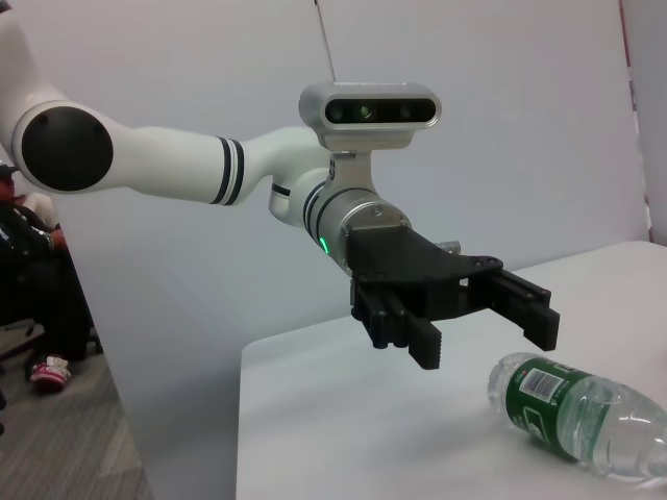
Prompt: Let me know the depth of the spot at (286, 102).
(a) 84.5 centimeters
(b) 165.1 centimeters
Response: (a) 84.5 centimeters

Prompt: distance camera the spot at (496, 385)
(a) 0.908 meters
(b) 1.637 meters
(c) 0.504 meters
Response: (c) 0.504 meters

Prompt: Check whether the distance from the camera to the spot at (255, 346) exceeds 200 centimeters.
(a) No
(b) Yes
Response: (a) No

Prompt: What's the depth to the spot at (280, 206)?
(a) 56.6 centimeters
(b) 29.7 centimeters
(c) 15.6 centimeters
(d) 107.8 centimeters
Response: (a) 56.6 centimeters

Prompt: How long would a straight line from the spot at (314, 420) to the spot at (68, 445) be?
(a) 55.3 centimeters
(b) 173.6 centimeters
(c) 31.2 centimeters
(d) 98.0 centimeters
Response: (b) 173.6 centimeters

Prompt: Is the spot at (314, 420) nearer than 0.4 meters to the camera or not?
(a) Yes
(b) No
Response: (b) No

